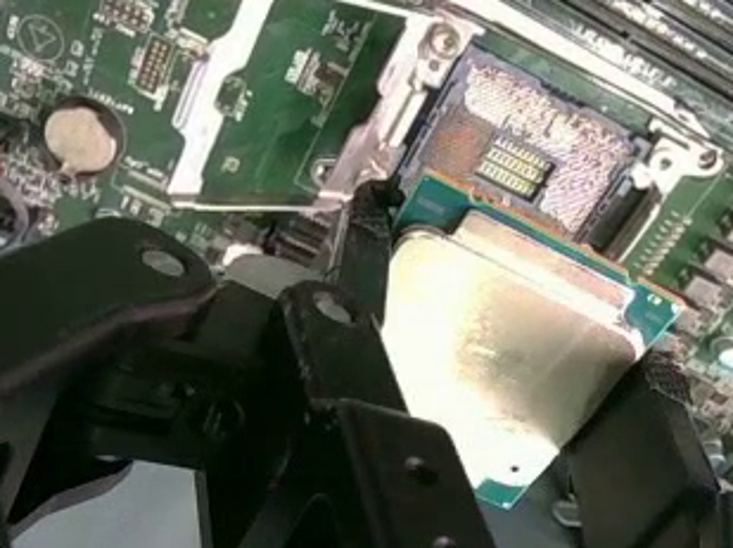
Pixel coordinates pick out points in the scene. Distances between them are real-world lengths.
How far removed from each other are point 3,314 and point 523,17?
192 mm

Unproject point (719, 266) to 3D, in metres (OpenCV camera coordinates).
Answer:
(0.106, -0.002, 0.276)

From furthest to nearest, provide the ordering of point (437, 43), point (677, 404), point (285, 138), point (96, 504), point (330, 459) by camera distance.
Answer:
point (285, 138) > point (437, 43) > point (96, 504) > point (677, 404) > point (330, 459)

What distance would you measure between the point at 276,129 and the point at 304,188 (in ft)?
0.06

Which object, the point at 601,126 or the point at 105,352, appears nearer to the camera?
the point at 105,352

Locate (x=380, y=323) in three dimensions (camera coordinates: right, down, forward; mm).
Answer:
(2, 7, 125)

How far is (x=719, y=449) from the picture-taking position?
1.034 feet

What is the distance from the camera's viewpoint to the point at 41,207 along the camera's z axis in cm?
29.5

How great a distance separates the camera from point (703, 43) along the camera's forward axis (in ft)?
0.82

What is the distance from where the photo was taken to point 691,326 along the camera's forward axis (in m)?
0.29

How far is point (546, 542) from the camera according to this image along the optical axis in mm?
302

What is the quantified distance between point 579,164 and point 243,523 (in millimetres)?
190

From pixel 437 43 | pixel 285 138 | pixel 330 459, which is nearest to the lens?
pixel 330 459

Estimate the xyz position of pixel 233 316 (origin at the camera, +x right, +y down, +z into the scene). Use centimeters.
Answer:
(-1.6, 0.5, 11.5)

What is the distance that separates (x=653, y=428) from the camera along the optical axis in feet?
0.45

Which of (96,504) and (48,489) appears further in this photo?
(96,504)

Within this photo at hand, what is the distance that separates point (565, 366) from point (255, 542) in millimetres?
70

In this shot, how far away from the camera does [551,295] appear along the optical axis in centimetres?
14.8

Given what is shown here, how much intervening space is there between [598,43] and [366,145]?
6.8cm

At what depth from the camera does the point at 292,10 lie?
0.851ft

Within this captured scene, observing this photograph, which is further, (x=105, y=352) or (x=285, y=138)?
(x=285, y=138)

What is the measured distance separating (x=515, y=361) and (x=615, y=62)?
0.13 m

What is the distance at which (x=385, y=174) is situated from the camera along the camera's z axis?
27.2 cm
